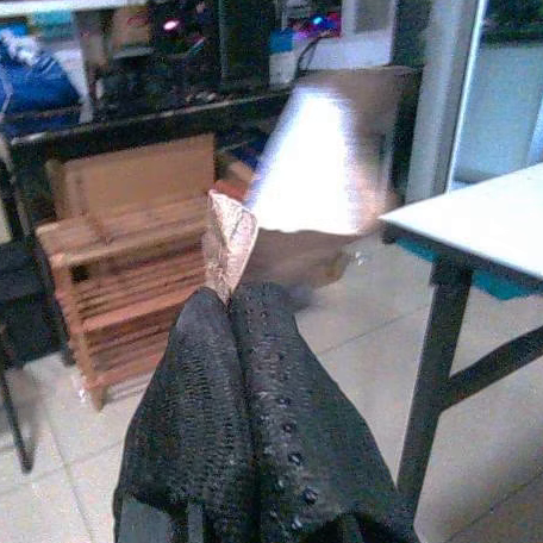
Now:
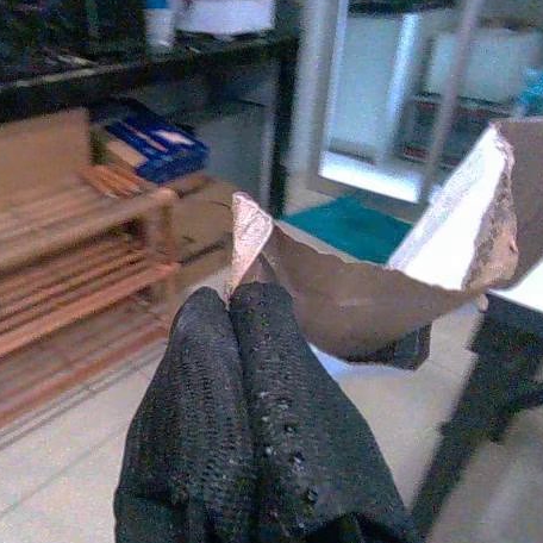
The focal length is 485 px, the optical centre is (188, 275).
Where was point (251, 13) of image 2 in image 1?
[370, 51]
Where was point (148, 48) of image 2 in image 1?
[271, 85]
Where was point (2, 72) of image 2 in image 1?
[152, 105]
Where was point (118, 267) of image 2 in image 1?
hidden
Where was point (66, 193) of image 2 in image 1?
[190, 200]
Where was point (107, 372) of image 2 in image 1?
hidden
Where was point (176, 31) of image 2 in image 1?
[299, 70]
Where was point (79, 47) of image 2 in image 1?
[212, 85]
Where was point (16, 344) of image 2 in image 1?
[139, 313]
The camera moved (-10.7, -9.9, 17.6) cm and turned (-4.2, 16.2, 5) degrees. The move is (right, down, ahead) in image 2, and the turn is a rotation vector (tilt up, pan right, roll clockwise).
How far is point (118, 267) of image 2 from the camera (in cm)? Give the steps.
Match in image 1: hidden, so can't triangulate
Depth ≈ 114.8 cm
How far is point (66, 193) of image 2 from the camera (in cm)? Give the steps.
Match in image 1: (190, 200)
Lens distortion: small
With the camera's turn undone = (190, 200) rotated by (4.2, -16.2, -5) degrees = (40, 165)
Shift in y = 165 − 193 = -28 px
Pixels from centre = 165 − 275 = -110 px
Depth = (focal length × move down − pixels from centre × move ahead) ÷ shift = (485 × (-9.9) − (-110) × 17.6) ÷ (-28) = (-4801.5 − (-1936)) ÷ (-28) = -2865.5 ÷ (-28) = 102.3 cm
